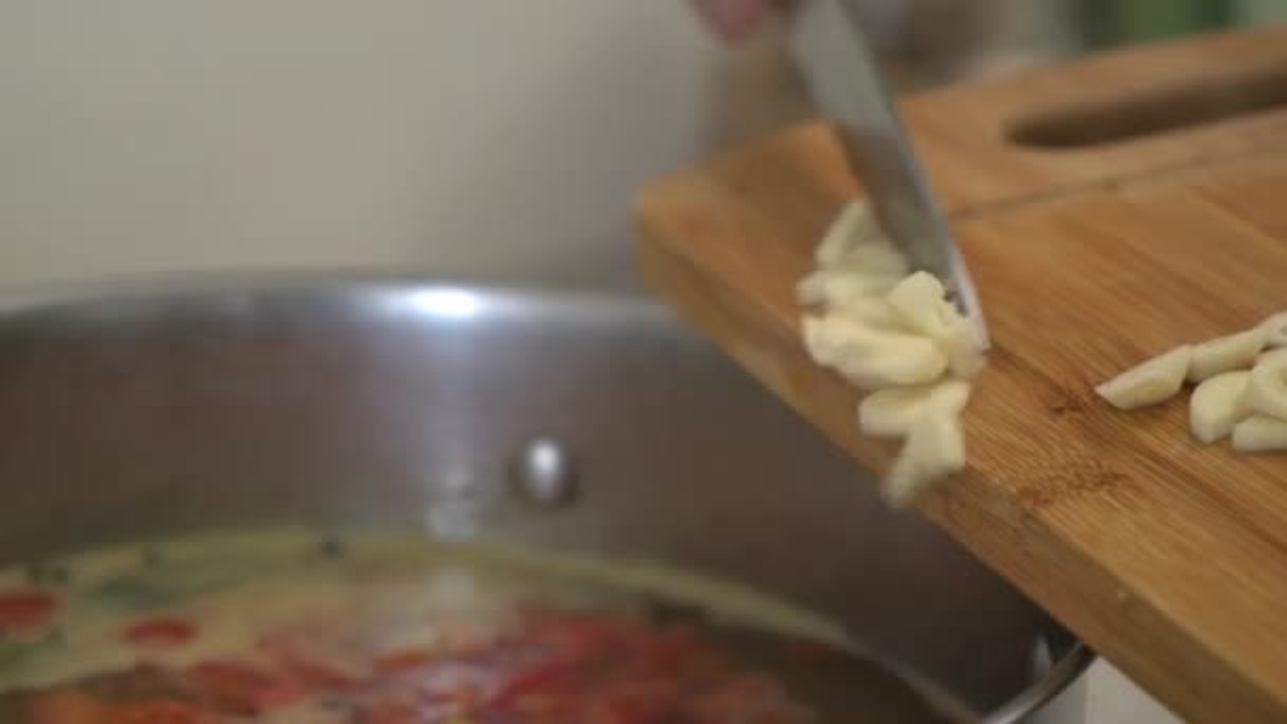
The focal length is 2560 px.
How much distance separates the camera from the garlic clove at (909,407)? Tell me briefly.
It's about 520 mm away.

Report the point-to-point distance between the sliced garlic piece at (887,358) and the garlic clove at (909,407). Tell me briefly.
About 12 mm.

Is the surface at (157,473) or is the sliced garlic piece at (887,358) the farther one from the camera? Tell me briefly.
The surface at (157,473) is further.

